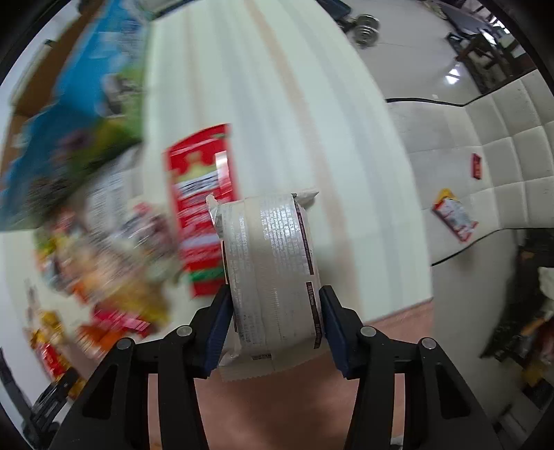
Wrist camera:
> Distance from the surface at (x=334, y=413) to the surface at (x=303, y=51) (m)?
0.385 m.
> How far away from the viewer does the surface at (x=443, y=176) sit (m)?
0.382 m.
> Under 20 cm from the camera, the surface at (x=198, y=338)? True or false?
True.
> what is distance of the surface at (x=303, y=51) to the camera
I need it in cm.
14.8 cm.
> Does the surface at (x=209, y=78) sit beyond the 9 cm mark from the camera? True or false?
True.
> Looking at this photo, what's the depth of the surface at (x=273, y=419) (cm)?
17.9 cm.
